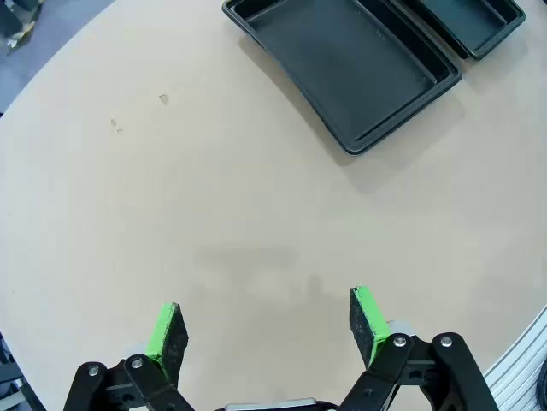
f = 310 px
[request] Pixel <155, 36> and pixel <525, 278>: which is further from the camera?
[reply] pixel <155, 36>
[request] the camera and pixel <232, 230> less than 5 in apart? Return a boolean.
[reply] false
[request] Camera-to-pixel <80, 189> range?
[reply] about 10.6 in
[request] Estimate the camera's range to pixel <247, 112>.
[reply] about 10.3 in
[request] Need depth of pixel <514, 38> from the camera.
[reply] about 9.8 in
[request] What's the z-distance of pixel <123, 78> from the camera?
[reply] about 10.9 in
